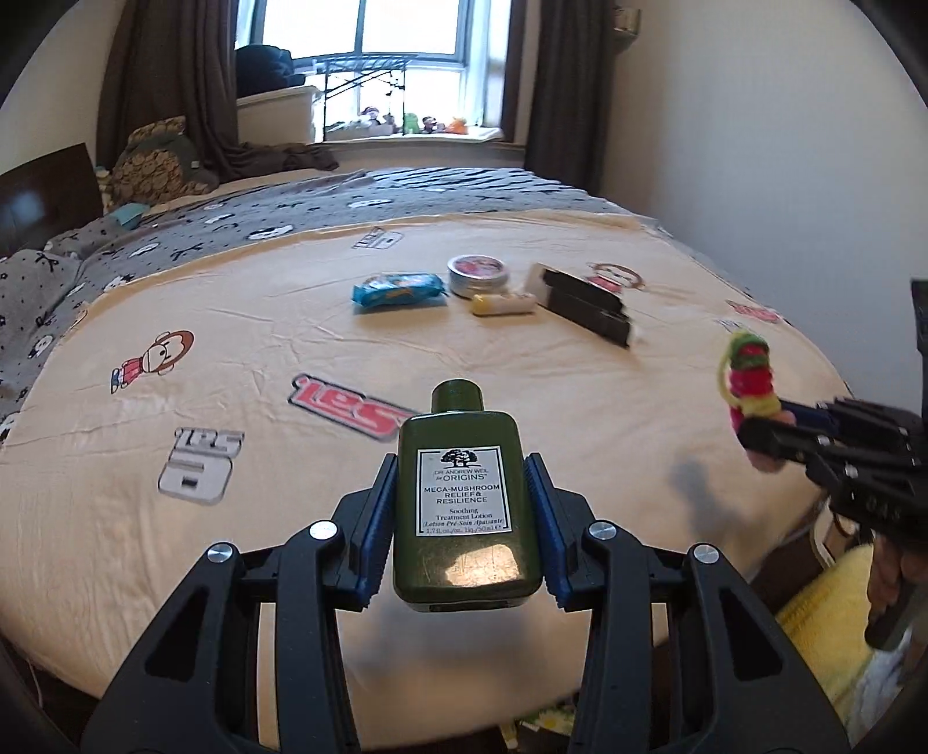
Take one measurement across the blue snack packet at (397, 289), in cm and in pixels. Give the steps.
True span ≈ 9.5 cm
Edge pixels: (352, 294), (443, 284)
Apparent span = √((443 - 352)² + (294 - 284)²) = 92 px
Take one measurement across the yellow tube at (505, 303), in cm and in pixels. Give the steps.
True span ≈ 7.0 cm
Edge pixels: (471, 305), (537, 302)
Apparent span = √((537 - 471)² + (305 - 302)²) = 66 px
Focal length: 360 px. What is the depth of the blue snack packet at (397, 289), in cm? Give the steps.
Distance = focal length · true span / apparent span = 360 · 9.5 / 92 = 37.2 cm
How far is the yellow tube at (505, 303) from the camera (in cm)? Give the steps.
Distance = focal length · true span / apparent span = 360 · 7.0 / 66 = 38.2 cm
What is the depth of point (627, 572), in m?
0.06
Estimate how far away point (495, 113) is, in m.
1.55
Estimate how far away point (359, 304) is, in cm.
36.6
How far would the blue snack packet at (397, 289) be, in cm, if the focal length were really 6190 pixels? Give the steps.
Distance = focal length · true span / apparent span = 6190 · 9.5 / 92 = 639.2 cm
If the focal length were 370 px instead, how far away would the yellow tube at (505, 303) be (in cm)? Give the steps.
Distance = focal length · true span / apparent span = 370 · 7.0 / 66 = 39.2 cm
